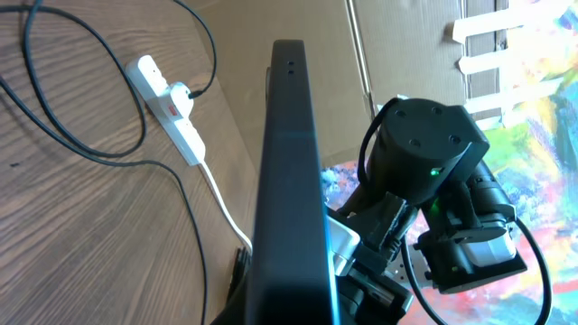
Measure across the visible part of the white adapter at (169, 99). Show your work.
Real span ~ 20.4 cm
Edge pixels: (140, 57), (205, 151)
Apparent span = sqrt((205 - 140)**2 + (151 - 57)**2) = 114 px
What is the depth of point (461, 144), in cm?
18.8
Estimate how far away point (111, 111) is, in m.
0.388
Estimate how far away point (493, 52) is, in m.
0.894
